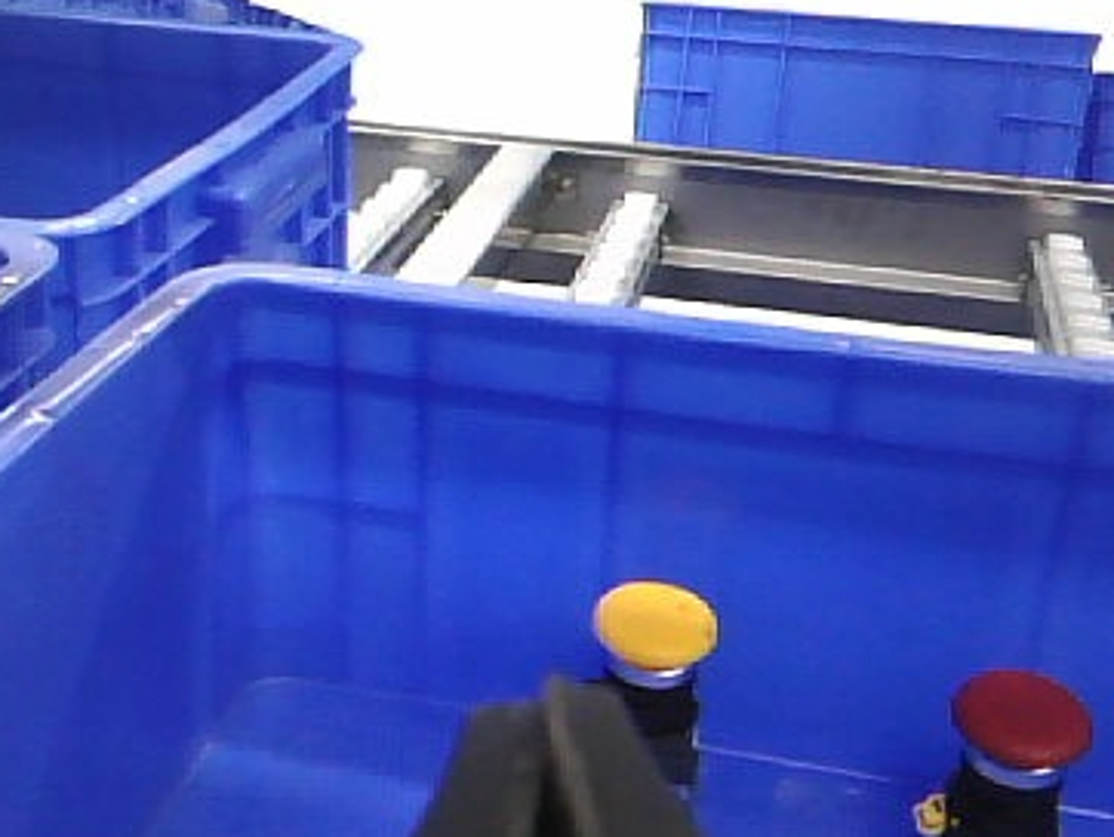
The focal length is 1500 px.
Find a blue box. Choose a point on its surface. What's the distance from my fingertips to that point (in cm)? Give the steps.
Where the fingertips would meet: at (547, 808), depth ≈ 11.7 cm
Blue box: at (989, 100), depth ≈ 120.4 cm
Forward = object depth - fingertip depth = 120.4 - 11.7 = 108.7 cm
Right of the fingertips ≈ 35.8 cm
Down from the fingertips ≈ -27.0 cm
Distance = sqrt(forward^2 + right^2 + down^2) = sqrt(108.7^2 + 35.8^2 + (-27.0)^2) = 117.6 cm
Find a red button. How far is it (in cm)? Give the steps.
Location: (1023, 721)
Edge pixels: (955, 718), (1090, 718)
Size in the image = 1090 - 955 = 135 px
Real size ≈ 3.6 cm
Distance from the camera = focal length * real size / size in the image = 1500 * 3.6 / 135 = 40.0 cm
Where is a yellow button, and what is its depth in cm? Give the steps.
Location: (653, 623)
Edge pixels: (595, 626), (715, 626)
Size in the image = 715 - 595 = 120 px
Real size ≈ 3.5 cm
Distance from the camera = focal length * real size / size in the image = 1500 * 3.5 / 120 = 43.8 cm
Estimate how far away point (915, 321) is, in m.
1.041
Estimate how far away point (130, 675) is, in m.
0.438
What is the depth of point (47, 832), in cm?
39.8
